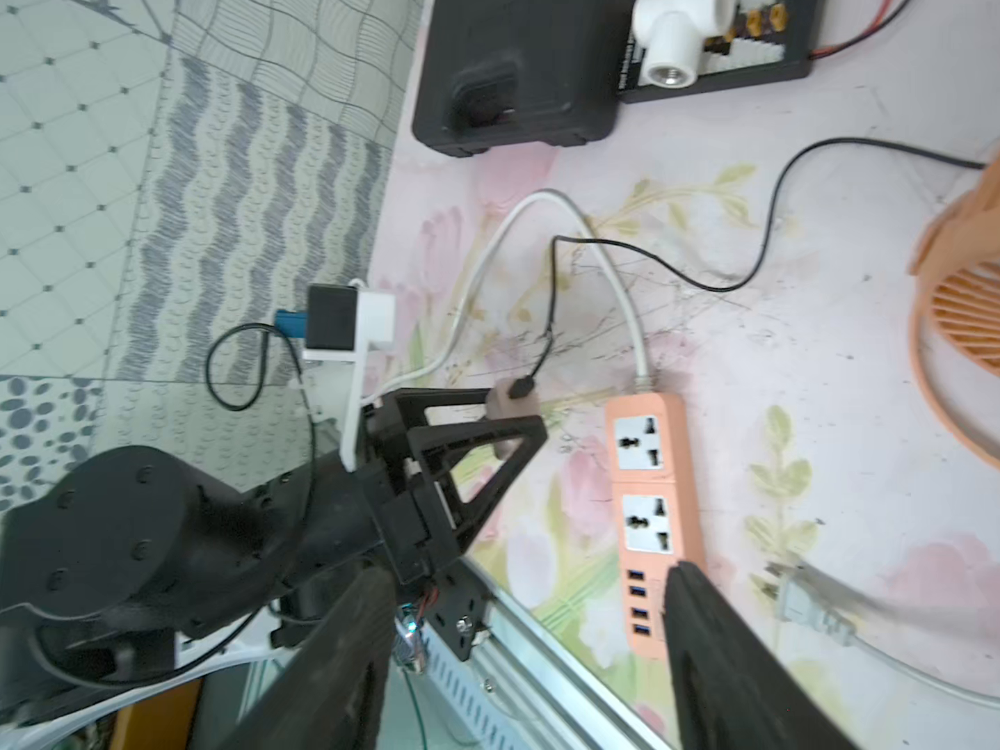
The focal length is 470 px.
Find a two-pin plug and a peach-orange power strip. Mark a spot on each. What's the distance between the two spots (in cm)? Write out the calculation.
Two-pin plug: at (802, 600), depth ~ 26.5 cm
Peach-orange power strip: at (652, 485), depth ~ 31.8 cm
Gap in the image plane ~ 8.3 cm
Depth gap = 31.8 - 26.5 = 5.3 cm
Total distance = sqrt(gap in the image plane**2 + depth gap**2) = sqrt(8.3**2 + 5.3**2) = 9.8 cm
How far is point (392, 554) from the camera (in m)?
0.24
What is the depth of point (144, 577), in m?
0.17
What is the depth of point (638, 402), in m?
0.33
